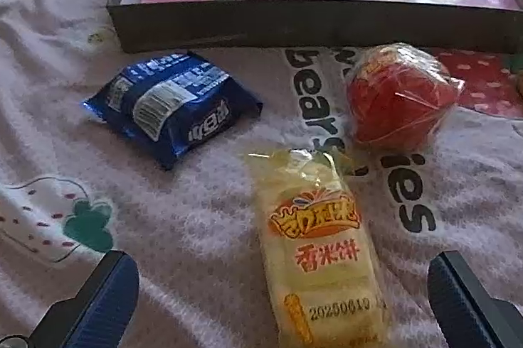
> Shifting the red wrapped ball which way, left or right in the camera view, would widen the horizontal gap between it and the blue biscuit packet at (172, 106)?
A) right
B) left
A) right
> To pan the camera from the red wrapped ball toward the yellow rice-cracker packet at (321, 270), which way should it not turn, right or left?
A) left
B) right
B) right
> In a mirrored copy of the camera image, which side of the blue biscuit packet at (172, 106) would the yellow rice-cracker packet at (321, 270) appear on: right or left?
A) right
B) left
B) left
